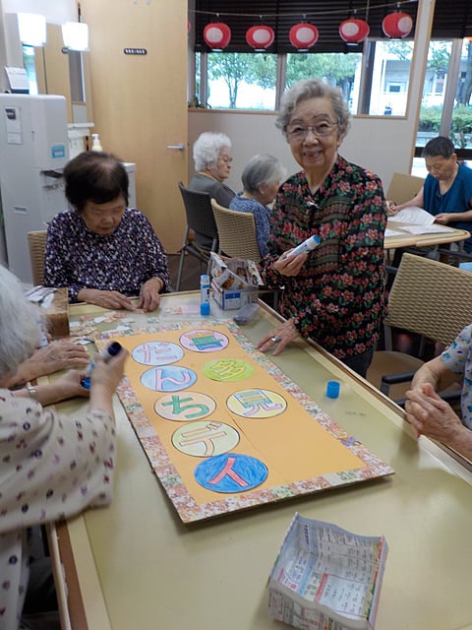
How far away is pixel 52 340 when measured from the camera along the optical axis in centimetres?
158

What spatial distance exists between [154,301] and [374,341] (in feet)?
2.48

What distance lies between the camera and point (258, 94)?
7.11 meters

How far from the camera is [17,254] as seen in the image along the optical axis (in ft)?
13.6

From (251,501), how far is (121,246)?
4.49 feet

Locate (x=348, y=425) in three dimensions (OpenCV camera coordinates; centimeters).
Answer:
(25, 25, 118)

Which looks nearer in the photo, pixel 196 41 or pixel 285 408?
pixel 285 408

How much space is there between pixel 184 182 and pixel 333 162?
376 cm

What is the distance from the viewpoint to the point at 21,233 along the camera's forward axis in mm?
4098

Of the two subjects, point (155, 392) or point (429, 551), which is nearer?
point (429, 551)

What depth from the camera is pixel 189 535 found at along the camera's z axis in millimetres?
871

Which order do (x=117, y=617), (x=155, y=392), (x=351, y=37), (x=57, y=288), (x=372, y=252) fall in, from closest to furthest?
(x=117, y=617), (x=155, y=392), (x=372, y=252), (x=57, y=288), (x=351, y=37)

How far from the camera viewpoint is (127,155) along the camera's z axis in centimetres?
527

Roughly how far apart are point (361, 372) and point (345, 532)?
3.41 feet

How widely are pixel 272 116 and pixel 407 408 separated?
197 inches

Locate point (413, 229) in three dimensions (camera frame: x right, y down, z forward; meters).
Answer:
(1.17, -0.56, 3.50)

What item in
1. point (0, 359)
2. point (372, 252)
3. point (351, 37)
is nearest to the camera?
point (0, 359)

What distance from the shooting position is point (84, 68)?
499 centimetres

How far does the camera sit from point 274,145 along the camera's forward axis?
5676 mm

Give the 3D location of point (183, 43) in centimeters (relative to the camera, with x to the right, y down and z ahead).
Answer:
(-48, -248, 485)

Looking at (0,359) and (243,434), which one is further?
(243,434)

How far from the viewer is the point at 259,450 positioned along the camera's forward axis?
1.07m

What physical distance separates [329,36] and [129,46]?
2.75m
